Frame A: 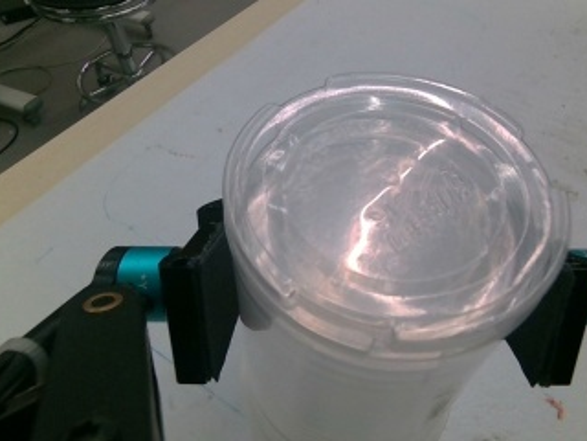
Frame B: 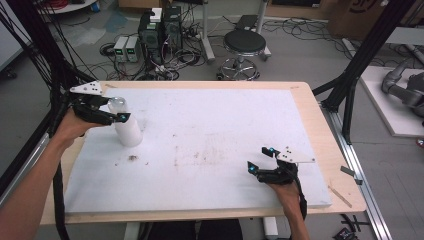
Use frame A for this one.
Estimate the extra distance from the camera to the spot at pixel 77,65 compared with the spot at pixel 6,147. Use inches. 9.9
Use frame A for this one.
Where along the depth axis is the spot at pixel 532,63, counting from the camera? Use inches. 15.0
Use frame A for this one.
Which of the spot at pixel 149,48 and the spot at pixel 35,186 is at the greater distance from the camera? spot at pixel 149,48
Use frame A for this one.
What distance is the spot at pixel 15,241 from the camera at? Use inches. 11.2
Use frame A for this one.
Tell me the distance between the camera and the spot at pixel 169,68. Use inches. 17.0
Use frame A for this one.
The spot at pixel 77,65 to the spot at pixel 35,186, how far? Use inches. 57.1
